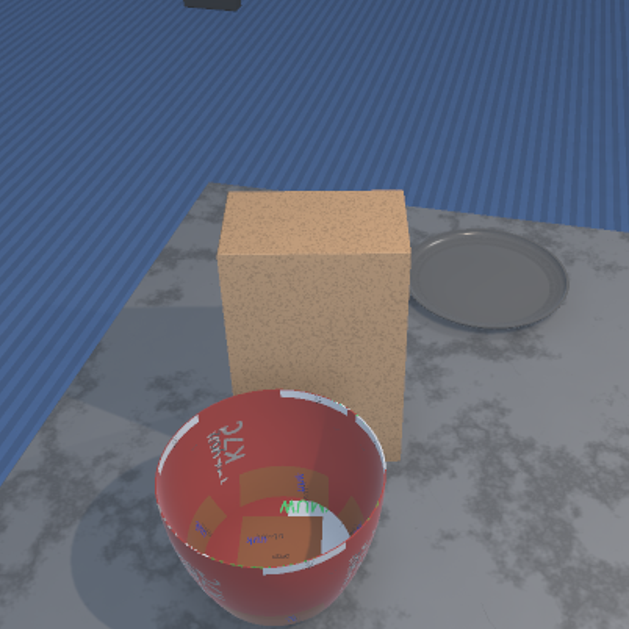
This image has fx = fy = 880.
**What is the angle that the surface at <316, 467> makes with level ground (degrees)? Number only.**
74

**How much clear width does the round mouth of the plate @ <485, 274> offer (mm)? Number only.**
179

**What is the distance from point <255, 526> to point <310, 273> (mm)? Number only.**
224

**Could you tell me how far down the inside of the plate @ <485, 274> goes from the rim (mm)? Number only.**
10

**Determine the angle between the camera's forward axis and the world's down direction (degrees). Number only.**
51

